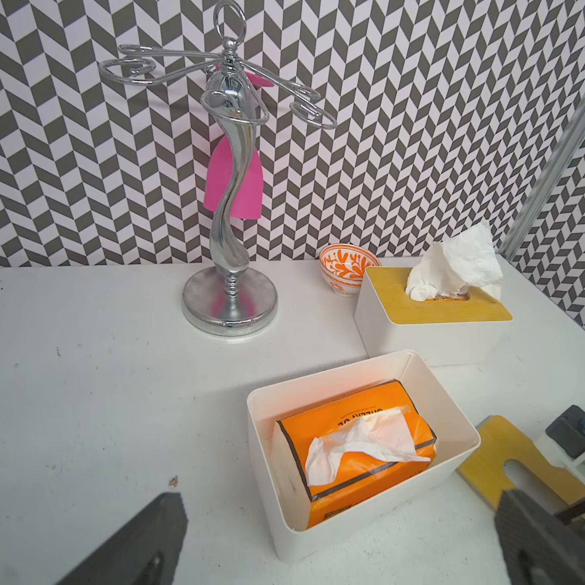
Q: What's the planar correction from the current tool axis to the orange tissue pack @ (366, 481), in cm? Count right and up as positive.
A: [+3.7, -18.1]
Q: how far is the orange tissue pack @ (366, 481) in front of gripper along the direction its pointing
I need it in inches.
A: 5.8
